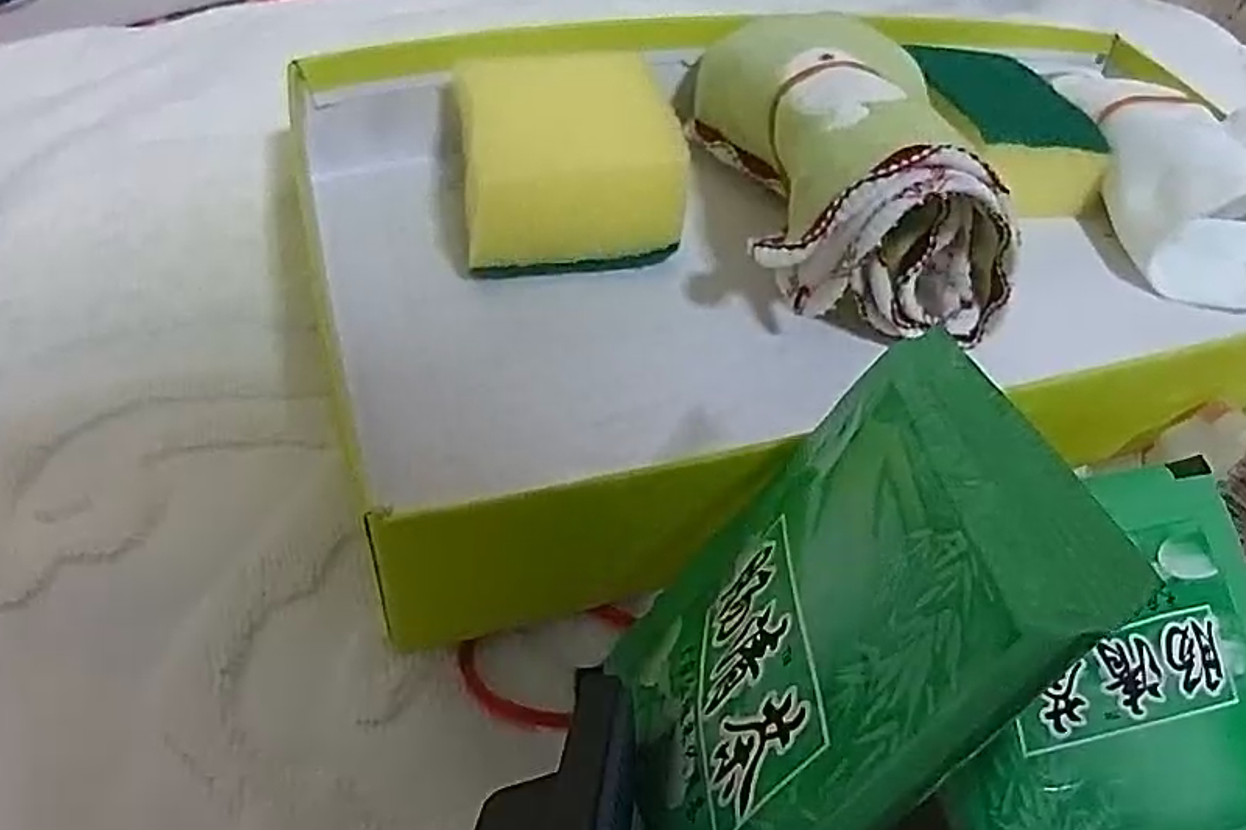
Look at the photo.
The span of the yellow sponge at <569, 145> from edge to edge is 5 centimetres.
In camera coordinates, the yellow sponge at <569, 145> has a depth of 20 centimetres.
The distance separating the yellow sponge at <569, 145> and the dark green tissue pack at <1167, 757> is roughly 17 centimetres.
